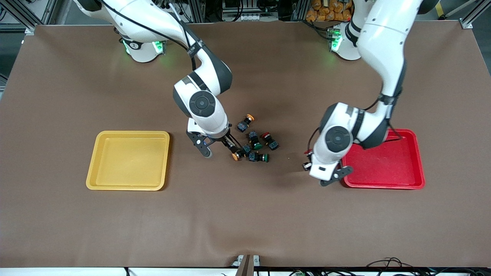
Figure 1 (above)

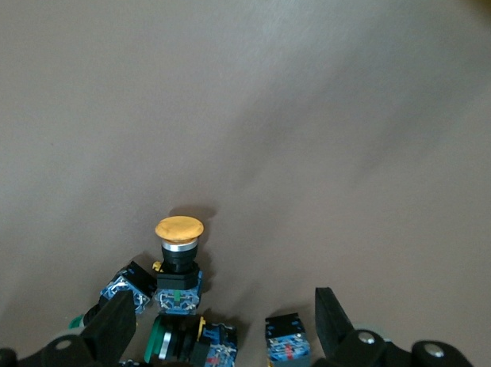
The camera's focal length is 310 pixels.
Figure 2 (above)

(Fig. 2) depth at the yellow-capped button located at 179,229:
24.2 cm
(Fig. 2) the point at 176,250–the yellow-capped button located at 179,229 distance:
1.6 cm
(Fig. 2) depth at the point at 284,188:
26.2 cm
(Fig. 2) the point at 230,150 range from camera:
25.5 cm
